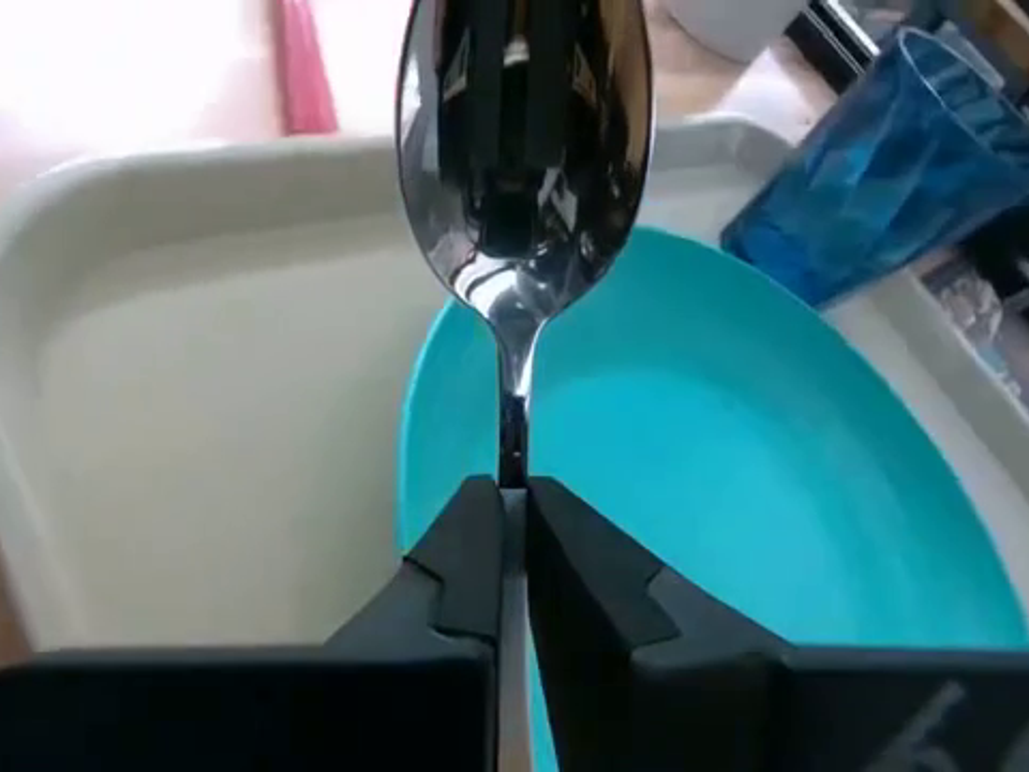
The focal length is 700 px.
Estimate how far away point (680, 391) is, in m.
0.281
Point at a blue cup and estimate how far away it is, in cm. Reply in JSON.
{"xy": [920, 157], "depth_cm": 26.8}
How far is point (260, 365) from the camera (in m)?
0.212
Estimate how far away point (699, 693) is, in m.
0.046
